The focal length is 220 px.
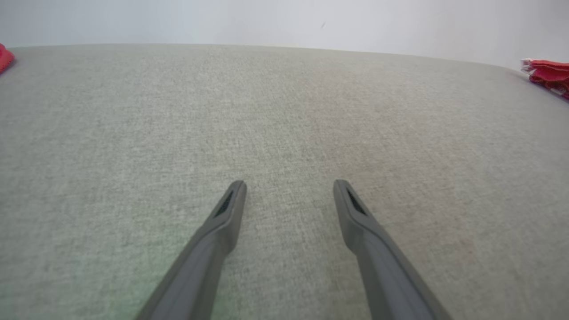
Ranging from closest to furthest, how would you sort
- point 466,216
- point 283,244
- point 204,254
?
1. point 204,254
2. point 283,244
3. point 466,216

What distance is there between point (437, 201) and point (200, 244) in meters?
0.118

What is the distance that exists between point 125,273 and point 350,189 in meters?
0.091

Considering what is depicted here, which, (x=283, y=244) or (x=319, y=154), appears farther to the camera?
(x=319, y=154)

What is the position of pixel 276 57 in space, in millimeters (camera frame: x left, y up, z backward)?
(8, 107, -242)

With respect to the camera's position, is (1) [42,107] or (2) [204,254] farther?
(1) [42,107]

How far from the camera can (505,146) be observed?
0.164 meters

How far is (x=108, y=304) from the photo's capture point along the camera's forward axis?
0.070 m

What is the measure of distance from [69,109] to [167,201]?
0.356ft

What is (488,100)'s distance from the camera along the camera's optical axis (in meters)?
0.227

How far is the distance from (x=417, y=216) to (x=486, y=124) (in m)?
0.149

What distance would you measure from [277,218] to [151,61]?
0.645ft

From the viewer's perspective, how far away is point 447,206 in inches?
4.45

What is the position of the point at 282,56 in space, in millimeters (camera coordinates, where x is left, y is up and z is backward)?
(1, 110, -247)

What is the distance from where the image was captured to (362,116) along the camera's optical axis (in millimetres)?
170

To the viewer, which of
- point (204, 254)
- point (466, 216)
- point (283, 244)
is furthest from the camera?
point (466, 216)

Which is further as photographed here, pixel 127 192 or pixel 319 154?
pixel 319 154

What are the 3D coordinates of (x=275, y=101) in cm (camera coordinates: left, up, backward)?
(0.6, 4.1, -17.1)

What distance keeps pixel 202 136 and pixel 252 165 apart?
0.121 feet

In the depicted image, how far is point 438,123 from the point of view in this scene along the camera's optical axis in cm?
17.5

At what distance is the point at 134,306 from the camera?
0.070 meters

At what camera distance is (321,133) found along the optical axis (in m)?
0.146

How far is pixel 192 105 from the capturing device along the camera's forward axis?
15.1 centimetres
